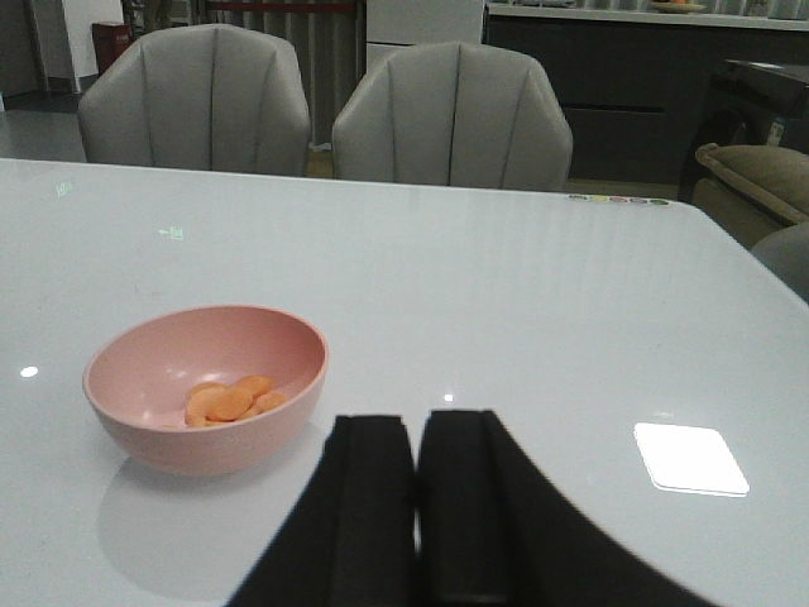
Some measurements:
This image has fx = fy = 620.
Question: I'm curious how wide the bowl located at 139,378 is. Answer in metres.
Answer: Roughly 0.121 metres

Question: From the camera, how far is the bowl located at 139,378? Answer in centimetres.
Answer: Roughly 36.9 centimetres

